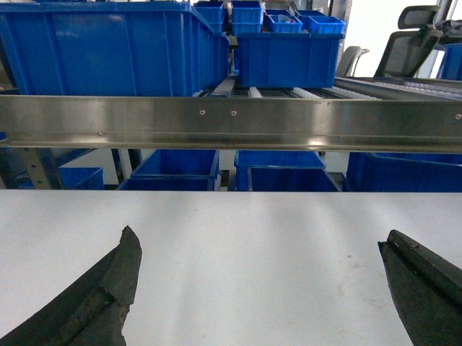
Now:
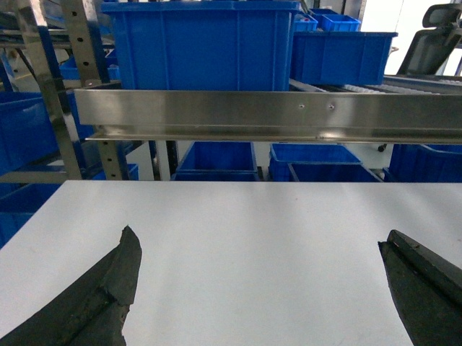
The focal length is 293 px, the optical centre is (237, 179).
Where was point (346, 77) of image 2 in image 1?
[295, 80]
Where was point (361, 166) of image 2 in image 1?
[322, 171]
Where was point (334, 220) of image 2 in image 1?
[227, 234]
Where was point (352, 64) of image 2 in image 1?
[300, 67]
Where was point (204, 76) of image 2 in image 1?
[99, 81]
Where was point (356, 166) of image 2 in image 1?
[318, 171]
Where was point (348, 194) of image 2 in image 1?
[255, 205]
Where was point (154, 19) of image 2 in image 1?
[37, 20]
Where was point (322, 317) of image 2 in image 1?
out of view
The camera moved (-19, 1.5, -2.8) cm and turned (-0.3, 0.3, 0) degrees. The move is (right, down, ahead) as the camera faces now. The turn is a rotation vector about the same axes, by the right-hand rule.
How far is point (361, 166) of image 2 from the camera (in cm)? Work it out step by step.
In image 1: (322, 171)
Lens distortion: small
Corrected for the turn = (322, 171) rotated by (0.3, -0.3, 0) degrees = (320, 169)
Disparity in x = 320 − 361 = -41 px
Pixels from centre = 320 − 237 = 83 px
Depth = (focal length × move right − pixels from centre × move ahead) ÷ disparity = (293 × (-19) − 83 × (-2.8)) ÷ (-41) = (-5567 − (-232.4)) ÷ (-41) = -5334.6 ÷ (-41) = 130.1 cm
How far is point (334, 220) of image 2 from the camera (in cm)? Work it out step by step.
In image 1: (227, 234)
Lens distortion: small
Corrected for the turn = (227, 234) rotated by (0.3, -0.3, 0) degrees = (225, 232)
Disparity in x = 225 − 334 = -109 px
Pixels from centre = 225 − 237 = -12 px
Depth = (focal length × move right − pixels from centre × move ahead) ÷ disparity = (293 × (-19) − (-12) × (-2.8)) ÷ (-109) = (-5567 − 33.6) ÷ (-109) = -5600.6 ÷ (-109) = 51.4 cm
